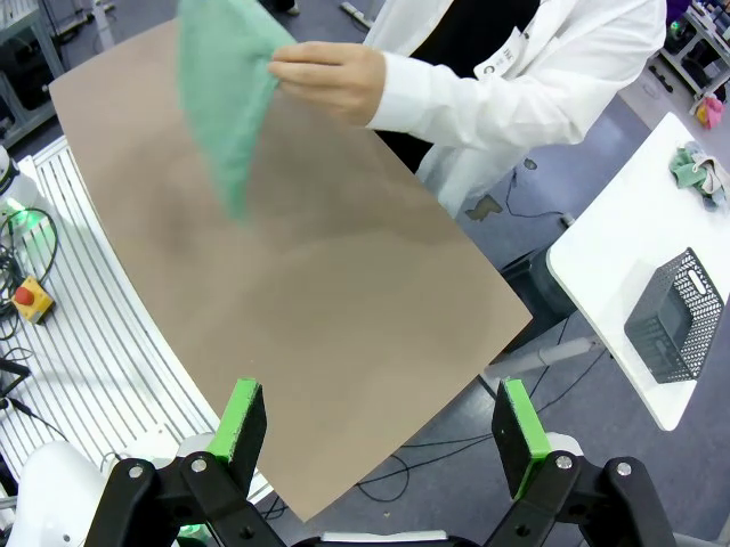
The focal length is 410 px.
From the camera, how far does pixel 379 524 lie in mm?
1425

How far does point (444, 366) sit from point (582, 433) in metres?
1.428

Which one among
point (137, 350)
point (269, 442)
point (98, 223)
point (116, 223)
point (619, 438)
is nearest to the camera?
point (269, 442)

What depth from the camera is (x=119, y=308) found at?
782 millimetres

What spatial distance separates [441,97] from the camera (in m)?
0.494

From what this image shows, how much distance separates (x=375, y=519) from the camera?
1.430m

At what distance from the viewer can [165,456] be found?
0.699 meters

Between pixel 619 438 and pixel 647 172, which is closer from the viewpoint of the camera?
pixel 647 172

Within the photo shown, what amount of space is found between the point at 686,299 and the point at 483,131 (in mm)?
886

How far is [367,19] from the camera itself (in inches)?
88.18

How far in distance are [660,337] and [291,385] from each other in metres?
0.803

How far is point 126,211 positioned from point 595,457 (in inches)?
83.34

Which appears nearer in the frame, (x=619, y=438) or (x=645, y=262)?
(x=645, y=262)

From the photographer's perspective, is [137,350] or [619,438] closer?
[137,350]

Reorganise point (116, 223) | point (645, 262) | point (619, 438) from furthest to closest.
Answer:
1. point (619, 438)
2. point (645, 262)
3. point (116, 223)

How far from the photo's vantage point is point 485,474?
1.563 metres

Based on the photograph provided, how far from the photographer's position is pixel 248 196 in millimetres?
775

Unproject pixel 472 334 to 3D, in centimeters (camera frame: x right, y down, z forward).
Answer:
(20.6, 10.2, 77.8)

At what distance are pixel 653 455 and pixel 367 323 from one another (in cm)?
206.6

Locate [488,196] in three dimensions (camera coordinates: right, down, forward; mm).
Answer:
(623, -434, 2014)

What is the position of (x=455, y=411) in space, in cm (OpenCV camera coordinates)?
(37.1, 54.1, 163.3)

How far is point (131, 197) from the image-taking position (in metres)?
0.724

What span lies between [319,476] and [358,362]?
0.210 m
